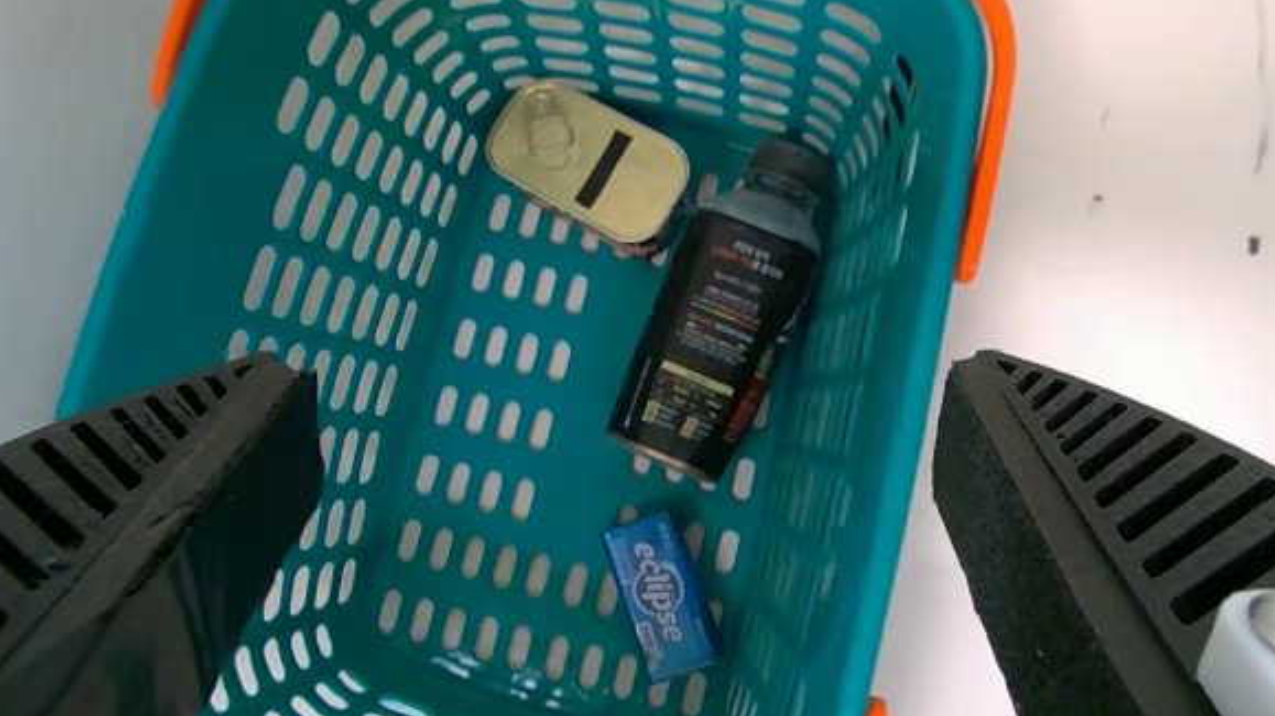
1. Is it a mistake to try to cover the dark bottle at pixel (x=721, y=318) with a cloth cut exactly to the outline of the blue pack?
yes
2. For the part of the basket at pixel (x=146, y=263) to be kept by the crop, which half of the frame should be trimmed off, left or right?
right
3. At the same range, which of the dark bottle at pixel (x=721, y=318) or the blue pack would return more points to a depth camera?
the dark bottle
